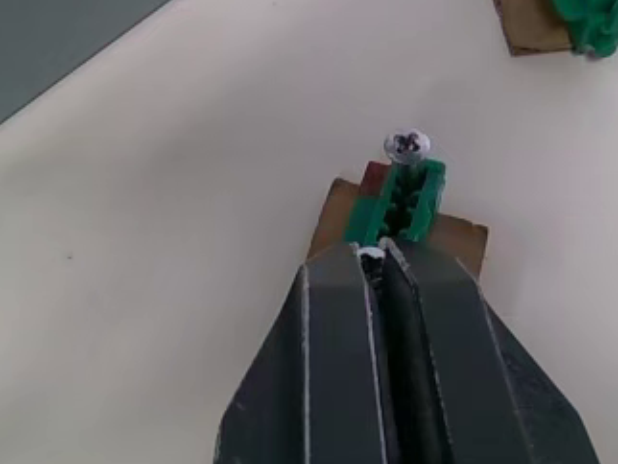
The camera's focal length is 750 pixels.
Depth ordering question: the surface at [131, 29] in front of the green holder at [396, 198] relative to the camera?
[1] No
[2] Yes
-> 1
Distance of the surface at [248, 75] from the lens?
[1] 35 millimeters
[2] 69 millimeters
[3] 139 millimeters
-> 3
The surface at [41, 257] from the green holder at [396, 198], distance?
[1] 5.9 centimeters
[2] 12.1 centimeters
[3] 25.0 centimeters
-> 1
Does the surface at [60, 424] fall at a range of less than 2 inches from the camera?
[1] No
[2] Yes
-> 1
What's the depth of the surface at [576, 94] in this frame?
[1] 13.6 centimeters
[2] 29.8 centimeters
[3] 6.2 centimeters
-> 1
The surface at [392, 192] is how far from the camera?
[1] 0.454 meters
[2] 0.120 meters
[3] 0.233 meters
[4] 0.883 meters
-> 2
